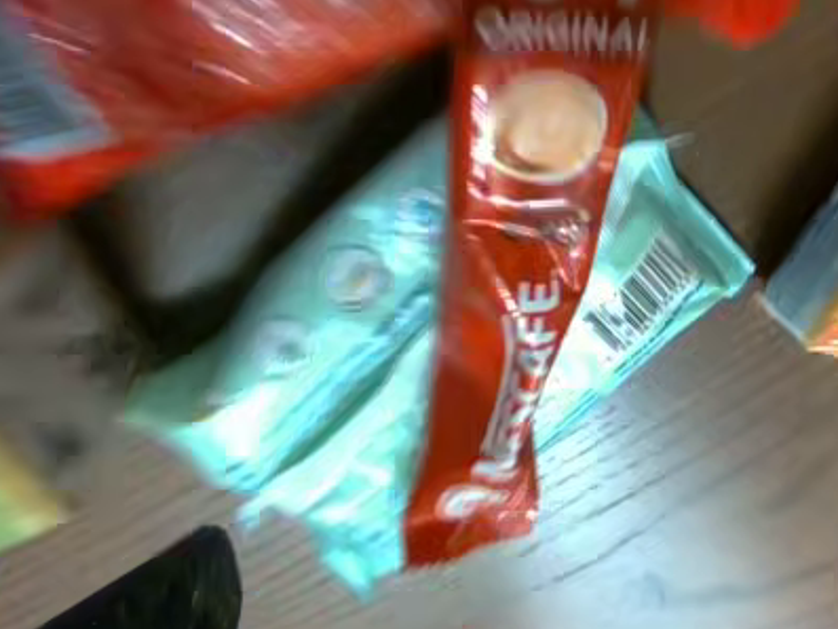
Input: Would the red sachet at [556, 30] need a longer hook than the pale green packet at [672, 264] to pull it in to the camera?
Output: no
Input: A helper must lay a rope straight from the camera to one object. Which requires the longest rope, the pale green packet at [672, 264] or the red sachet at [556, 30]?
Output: the pale green packet
